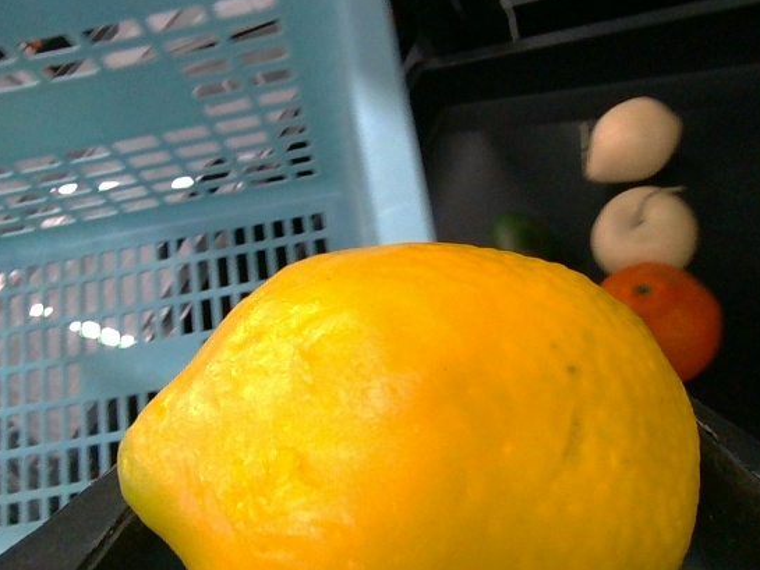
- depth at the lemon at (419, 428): 58 millimetres
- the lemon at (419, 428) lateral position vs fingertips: Left by 5 millimetres
